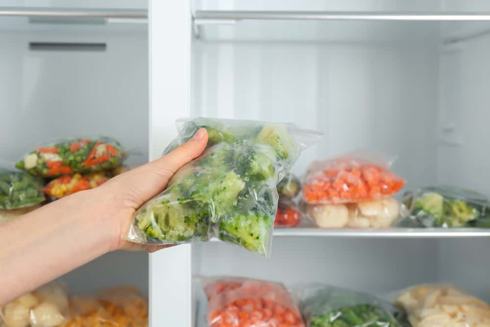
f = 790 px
From the camera, how far is the broccoli floret at (174, 220)? (in millimeters) Roughly is fine. 746 mm
Give me the range from the camera to the bag of diced carrot at (349, 180). (in millimeters) Roughly is fine. 1016 mm
How far do you reckon the bag of diced carrot at (349, 180) is from the broccoli floret at (174, 220)? (in millimeters) Roughly is fine. 338 mm
Which is the more distant of the point at (59, 168) and the point at (118, 72)? The point at (118, 72)
Find the distance between the point at (344, 186) and the camera. (in millimeters) Roughly is fine. 1013 mm
what is distance of the point at (148, 237) to the camera
(in millimeters) Roughly is fine. 750 mm
Not the pixel distance, the real one: how far is the point at (148, 237) from the point at (118, 72)? (in millimeters) Roughly is fine. 539 mm
